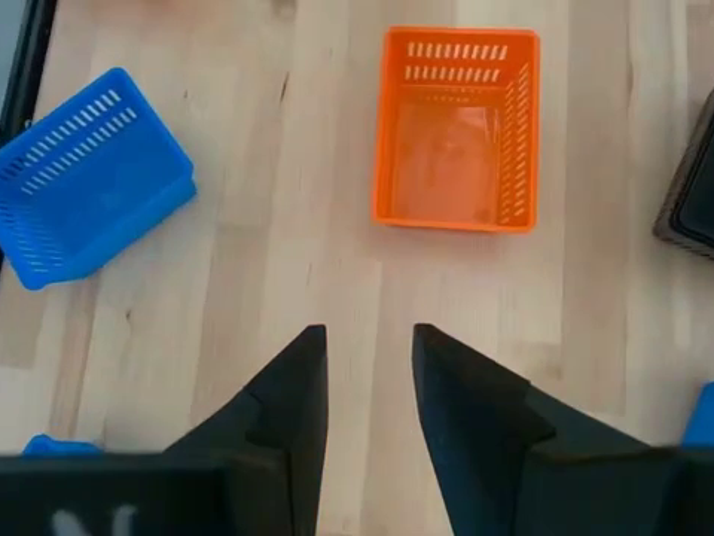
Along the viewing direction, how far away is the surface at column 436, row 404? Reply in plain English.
The range from the camera to the surface at column 436, row 404 is 89 mm.
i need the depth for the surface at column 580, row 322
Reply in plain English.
From where the picture was taken, the surface at column 580, row 322 is about 379 mm away.
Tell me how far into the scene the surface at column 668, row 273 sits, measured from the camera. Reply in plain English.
Judging by eye, the surface at column 668, row 273 is 383 mm from the camera.
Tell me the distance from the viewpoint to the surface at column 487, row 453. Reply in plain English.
The distance between the camera and the surface at column 487, row 453 comes out to 70 mm.
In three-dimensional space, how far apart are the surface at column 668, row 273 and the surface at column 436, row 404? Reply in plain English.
The vector from the surface at column 668, row 273 to the surface at column 436, row 404 has a length of 371 mm.
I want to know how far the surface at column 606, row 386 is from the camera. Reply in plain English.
The z-distance from the camera to the surface at column 606, row 386 is 371 mm.
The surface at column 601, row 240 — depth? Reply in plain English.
Looking through the camera, the surface at column 601, row 240 is about 389 mm away.
